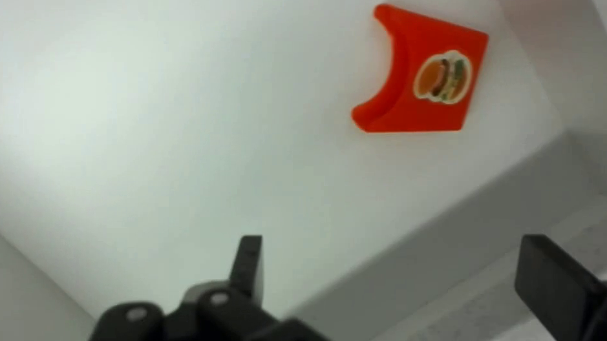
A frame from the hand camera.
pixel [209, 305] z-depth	11 cm
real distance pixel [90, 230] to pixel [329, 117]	19 cm
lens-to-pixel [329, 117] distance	32 cm
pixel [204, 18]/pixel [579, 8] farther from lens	pixel [204, 18]
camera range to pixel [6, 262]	32 cm
